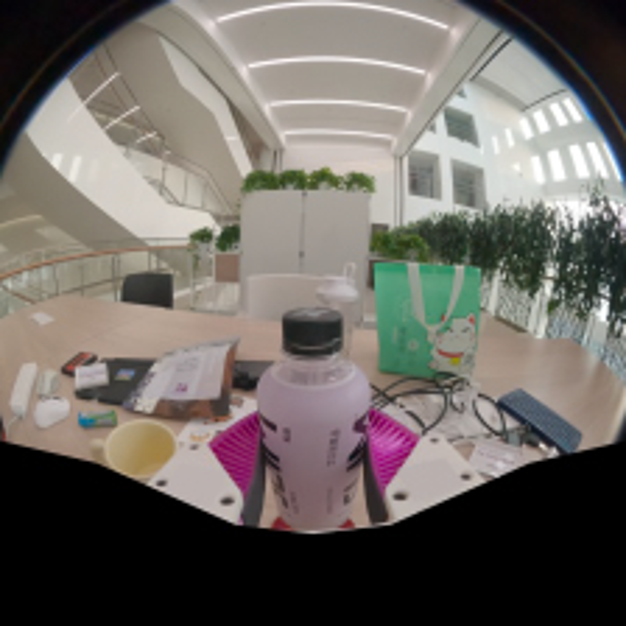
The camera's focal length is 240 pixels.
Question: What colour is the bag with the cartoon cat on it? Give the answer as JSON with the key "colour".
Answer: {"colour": "green"}

Question: How far from the camera would you say the spot at <314, 420> is, in cm?
Answer: 8.8

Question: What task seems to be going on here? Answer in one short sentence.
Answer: A gripper seems to be grasping a bottle on a cluttered table.

Question: Estimate, in the real 3D scene, the distance from the creased silver-grey foil packet at <185, 378> to the spot at <314, 420>. (Unit: cm)
Answer: 43.4

Question: Order the creased silver-grey foil packet at <185, 378> and pixel <403, 252> by distance to the camera: which is closest?
Answer: creased silver-grey foil packet at <185, 378>

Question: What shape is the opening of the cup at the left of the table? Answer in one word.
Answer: Round

Question: Depth estimate for pixel <166, 420>, please. (Unit: cm)
Answer: 31.5

